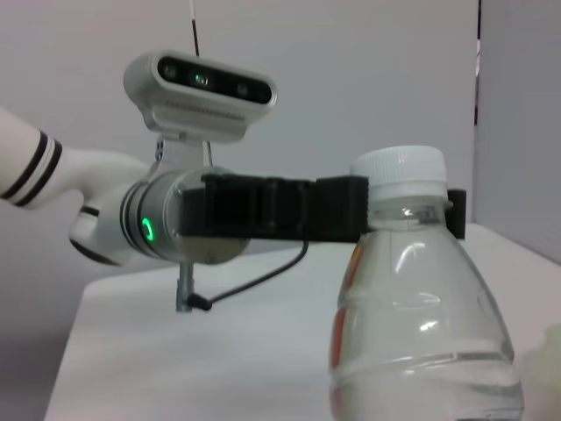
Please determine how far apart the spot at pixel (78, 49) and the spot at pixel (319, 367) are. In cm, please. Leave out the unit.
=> 49.4
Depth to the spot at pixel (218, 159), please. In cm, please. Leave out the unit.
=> 76.9
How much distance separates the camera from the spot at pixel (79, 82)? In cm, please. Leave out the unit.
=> 69.4
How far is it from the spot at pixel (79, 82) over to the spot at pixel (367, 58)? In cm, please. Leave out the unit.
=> 39.3
